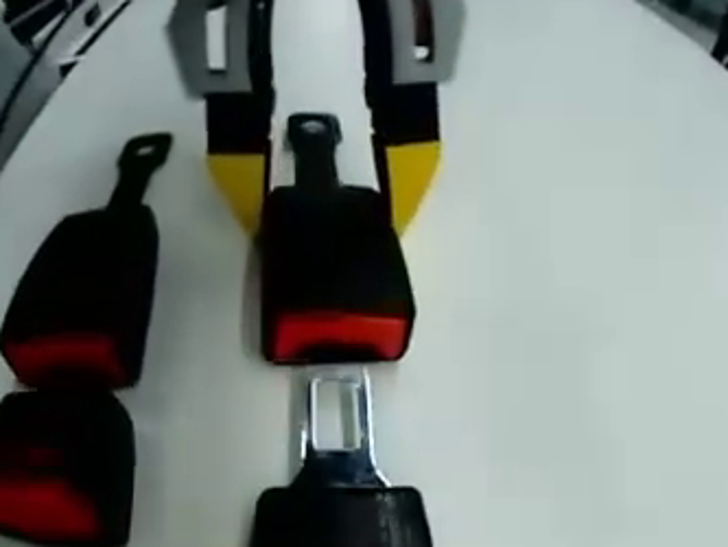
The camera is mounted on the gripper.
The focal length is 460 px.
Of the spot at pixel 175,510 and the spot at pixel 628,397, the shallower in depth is the spot at pixel 175,510.
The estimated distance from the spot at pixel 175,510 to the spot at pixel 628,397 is 17.9 cm.
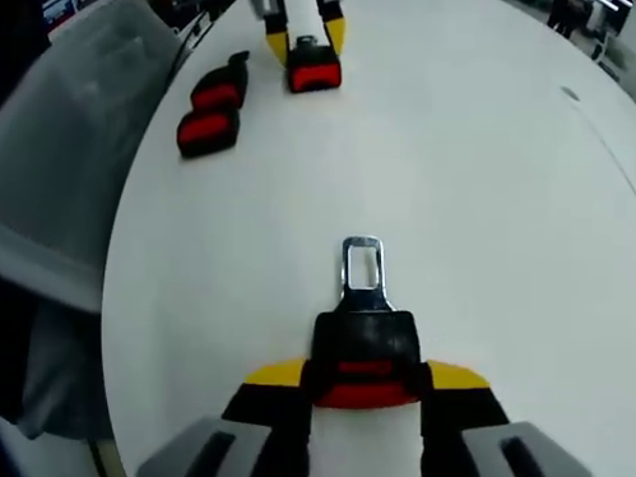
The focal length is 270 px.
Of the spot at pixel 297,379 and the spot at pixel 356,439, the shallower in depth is the spot at pixel 297,379.
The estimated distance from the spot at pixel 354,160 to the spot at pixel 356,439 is 17.5 cm.
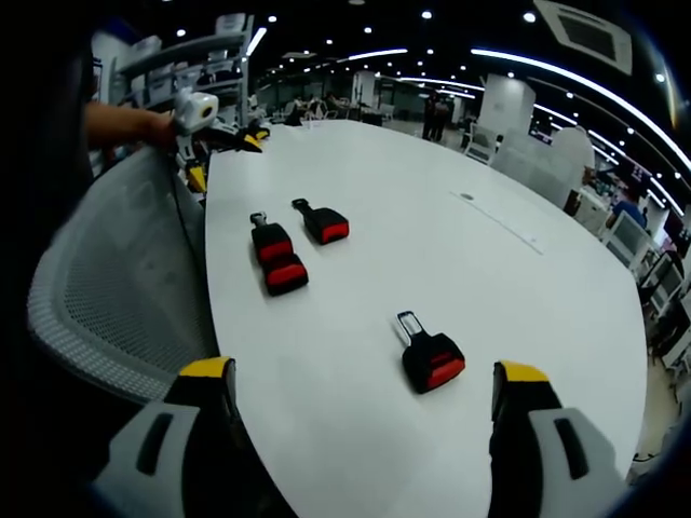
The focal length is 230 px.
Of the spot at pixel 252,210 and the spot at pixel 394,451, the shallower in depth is the spot at pixel 394,451.
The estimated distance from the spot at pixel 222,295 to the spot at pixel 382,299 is 19.3 cm.
